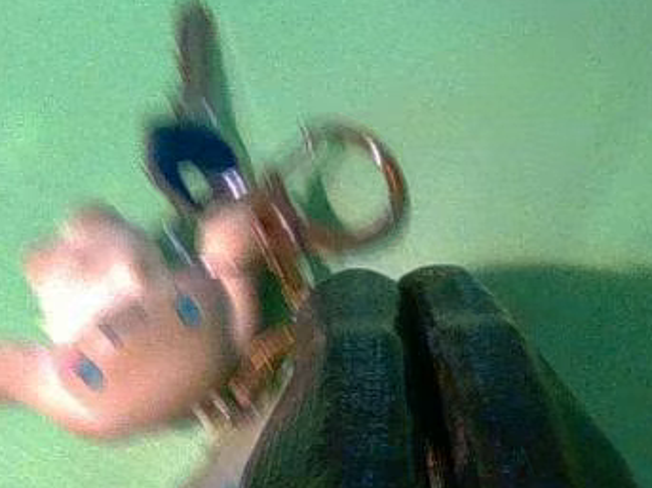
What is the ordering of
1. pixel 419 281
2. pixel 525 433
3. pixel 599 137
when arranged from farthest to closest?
pixel 599 137, pixel 419 281, pixel 525 433

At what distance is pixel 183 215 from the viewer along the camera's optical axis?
137 mm

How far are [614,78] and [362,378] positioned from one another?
3.17 inches

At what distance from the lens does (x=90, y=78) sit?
15.2 centimetres

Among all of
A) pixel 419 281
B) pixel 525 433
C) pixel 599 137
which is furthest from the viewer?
pixel 599 137

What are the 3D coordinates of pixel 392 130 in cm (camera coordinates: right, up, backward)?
(1.1, 1.9, -13.3)

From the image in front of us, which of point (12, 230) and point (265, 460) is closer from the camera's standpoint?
point (265, 460)

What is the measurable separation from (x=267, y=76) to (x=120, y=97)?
3.0 centimetres

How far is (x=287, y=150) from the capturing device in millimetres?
136

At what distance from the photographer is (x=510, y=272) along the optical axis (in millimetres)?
124

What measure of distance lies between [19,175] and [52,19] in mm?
33

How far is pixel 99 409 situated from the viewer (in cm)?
12.4

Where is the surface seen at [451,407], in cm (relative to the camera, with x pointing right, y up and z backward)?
(1.1, -1.5, -6.9)

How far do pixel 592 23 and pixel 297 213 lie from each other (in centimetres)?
5.9

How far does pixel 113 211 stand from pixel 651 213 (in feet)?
0.30

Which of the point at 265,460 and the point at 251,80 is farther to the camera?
the point at 251,80

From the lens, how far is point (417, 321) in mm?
85

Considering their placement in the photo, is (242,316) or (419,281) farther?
(242,316)

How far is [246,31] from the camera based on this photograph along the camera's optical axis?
0.473 feet

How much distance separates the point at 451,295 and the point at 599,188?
0.161ft

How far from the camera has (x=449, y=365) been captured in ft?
0.24

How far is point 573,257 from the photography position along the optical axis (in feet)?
0.40

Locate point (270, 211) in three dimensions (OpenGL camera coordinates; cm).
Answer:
(-0.9, 0.5, -13.1)
